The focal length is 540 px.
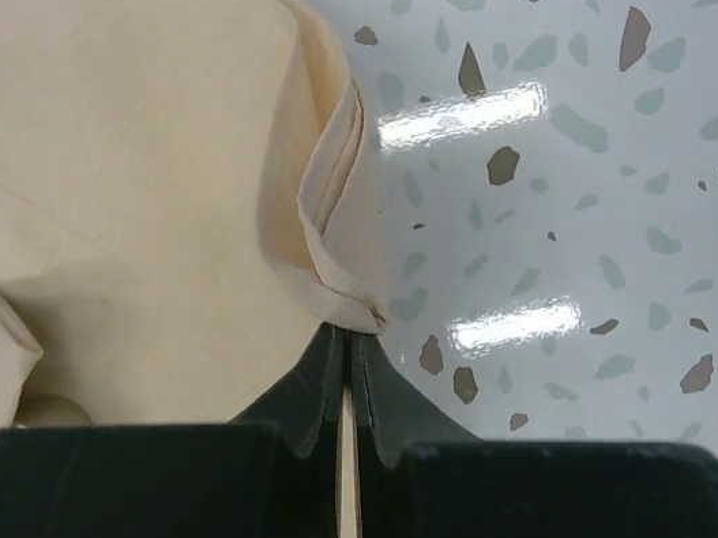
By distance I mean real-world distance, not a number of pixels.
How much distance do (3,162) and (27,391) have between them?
124 mm

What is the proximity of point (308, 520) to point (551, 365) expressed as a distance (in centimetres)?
23.9

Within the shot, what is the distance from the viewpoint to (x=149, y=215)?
267mm

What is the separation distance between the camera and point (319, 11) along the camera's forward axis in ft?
0.811

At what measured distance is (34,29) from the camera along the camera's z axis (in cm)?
25.4

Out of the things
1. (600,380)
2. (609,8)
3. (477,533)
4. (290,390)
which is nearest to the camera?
(477,533)

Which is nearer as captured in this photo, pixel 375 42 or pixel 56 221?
pixel 375 42

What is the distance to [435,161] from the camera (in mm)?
256

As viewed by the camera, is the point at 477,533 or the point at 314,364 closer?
the point at 477,533

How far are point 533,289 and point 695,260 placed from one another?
7.7cm

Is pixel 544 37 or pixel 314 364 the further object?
pixel 544 37

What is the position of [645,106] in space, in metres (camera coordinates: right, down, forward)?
(0.131, -0.074, 0.245)

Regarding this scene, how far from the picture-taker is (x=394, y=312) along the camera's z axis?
270 millimetres

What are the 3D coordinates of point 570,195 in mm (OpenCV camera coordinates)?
(100, -35, 254)

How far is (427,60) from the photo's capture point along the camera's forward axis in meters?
0.248

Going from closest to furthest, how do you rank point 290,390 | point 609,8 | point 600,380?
point 290,390
point 609,8
point 600,380

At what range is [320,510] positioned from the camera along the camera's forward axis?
0.167 ft

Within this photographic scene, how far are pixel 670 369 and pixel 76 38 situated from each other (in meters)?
0.332

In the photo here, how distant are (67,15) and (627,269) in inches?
11.60

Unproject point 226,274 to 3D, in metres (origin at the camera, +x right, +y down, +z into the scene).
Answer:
(-0.066, 0.003, 0.268)

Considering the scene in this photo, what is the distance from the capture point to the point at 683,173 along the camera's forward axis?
0.249 m

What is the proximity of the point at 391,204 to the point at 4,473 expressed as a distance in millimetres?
234

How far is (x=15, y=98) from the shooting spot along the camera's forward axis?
261 mm
